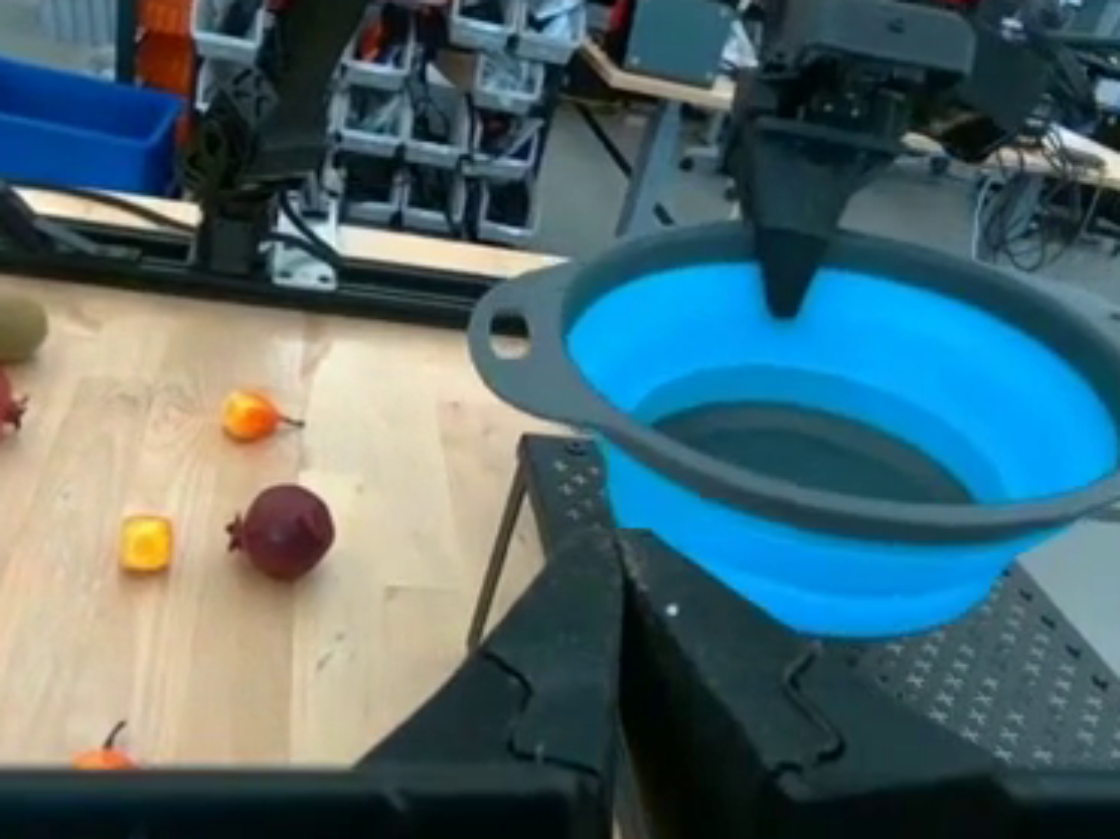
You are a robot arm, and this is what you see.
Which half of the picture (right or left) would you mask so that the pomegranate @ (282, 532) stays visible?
right
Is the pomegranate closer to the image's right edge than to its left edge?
no
